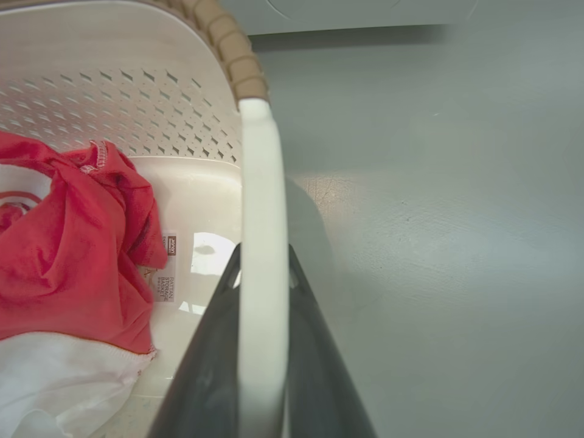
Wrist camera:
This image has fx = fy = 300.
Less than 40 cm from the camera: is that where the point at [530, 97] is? Yes.
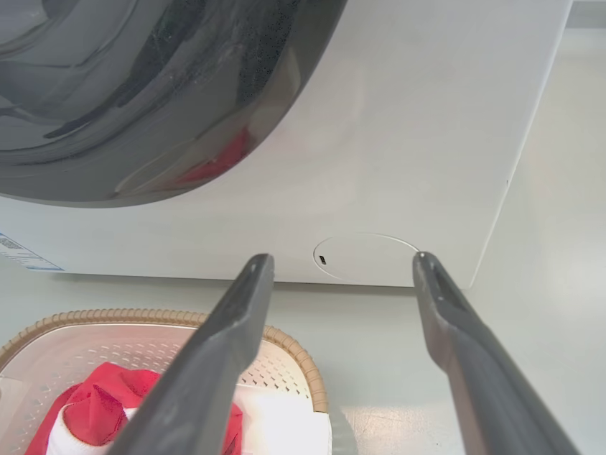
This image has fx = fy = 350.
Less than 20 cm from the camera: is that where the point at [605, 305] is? No.
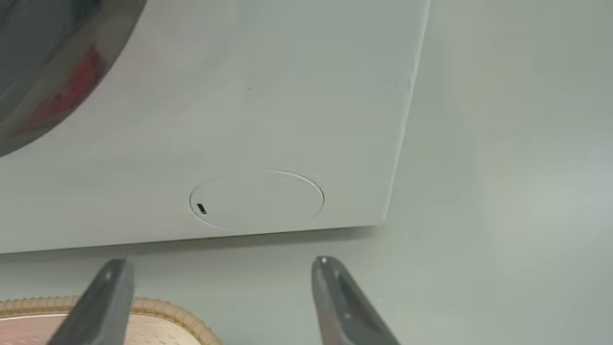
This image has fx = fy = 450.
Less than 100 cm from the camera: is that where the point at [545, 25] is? Yes.
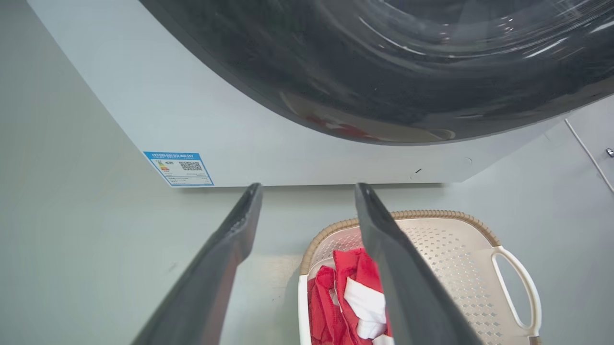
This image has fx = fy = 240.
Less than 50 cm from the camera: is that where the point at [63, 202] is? Yes.
